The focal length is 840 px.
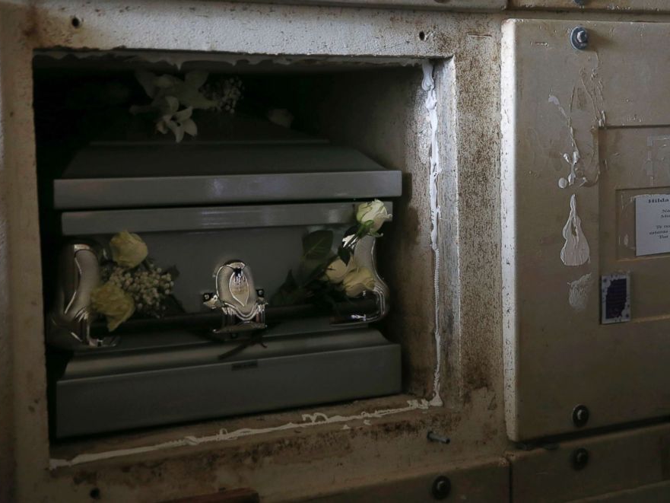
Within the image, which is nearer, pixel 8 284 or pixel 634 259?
pixel 8 284

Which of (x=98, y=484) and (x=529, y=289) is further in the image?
(x=529, y=289)

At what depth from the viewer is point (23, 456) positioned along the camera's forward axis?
143cm

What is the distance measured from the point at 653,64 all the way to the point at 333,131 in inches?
30.7

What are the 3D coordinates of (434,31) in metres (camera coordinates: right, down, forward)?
(0.20, -0.44, 1.67)

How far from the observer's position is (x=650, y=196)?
6.12 ft

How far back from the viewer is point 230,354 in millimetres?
1723

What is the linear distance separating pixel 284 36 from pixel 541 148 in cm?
59

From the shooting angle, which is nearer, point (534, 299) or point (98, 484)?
point (98, 484)

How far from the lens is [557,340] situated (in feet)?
5.88

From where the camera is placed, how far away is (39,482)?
145cm

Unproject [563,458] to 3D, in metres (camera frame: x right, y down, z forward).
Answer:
(0.50, 0.45, 1.83)

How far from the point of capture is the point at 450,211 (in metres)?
1.76

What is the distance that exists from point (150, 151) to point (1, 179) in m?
0.43

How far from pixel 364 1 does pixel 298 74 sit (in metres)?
0.59

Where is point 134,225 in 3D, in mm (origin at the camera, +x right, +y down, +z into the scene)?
(-386, -50, 1632)

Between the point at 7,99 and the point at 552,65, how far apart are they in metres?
1.06

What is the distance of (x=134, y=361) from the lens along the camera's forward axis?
1659 mm

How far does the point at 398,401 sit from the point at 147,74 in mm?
896

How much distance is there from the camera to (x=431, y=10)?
5.45ft

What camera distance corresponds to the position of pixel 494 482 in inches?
70.0
